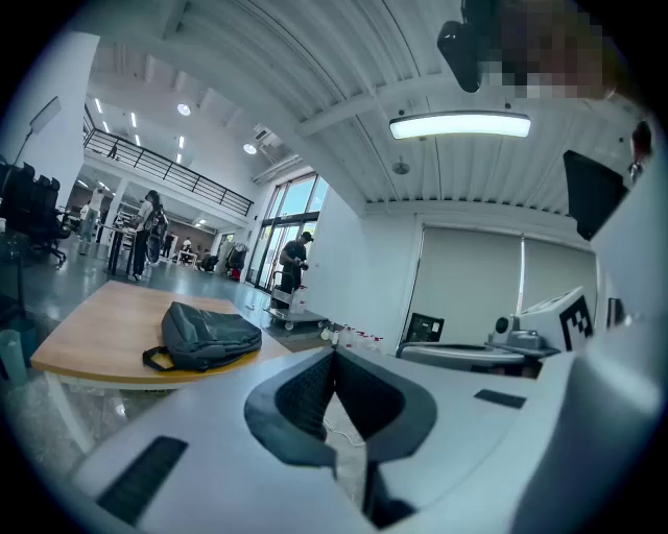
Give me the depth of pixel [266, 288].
4975 mm
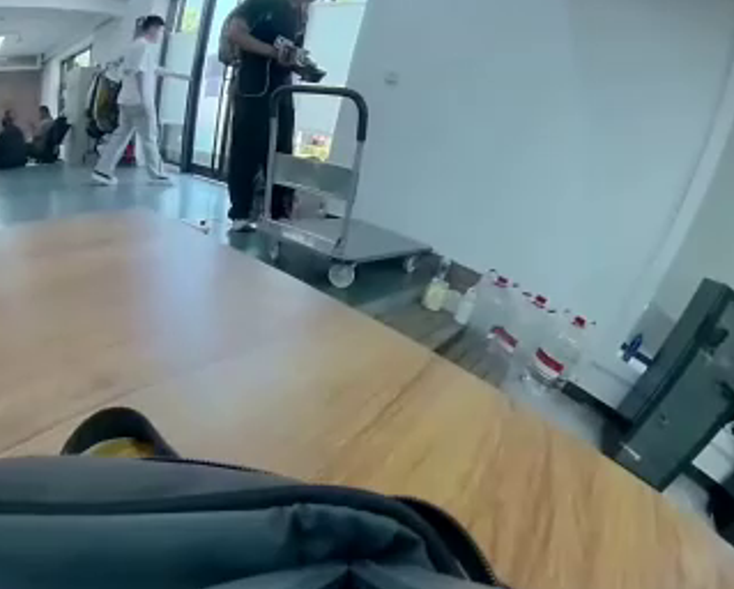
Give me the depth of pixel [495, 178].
2182 mm
